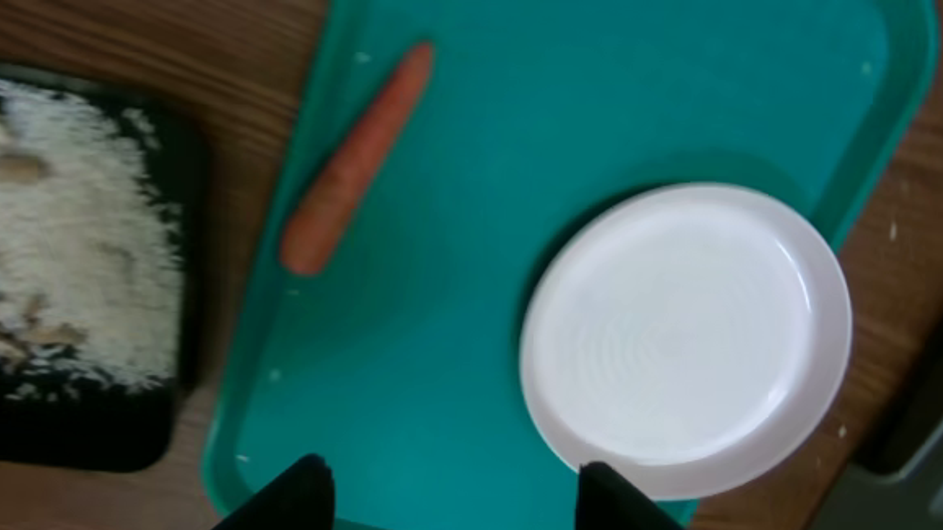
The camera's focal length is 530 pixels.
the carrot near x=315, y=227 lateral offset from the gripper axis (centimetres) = left 7
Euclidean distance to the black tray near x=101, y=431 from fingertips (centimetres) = 28
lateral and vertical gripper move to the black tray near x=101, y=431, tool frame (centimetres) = left 20, down 12
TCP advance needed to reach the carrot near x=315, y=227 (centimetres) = 17
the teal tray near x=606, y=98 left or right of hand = right
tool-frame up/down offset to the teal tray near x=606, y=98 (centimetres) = up 4
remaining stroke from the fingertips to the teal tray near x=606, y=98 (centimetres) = 23
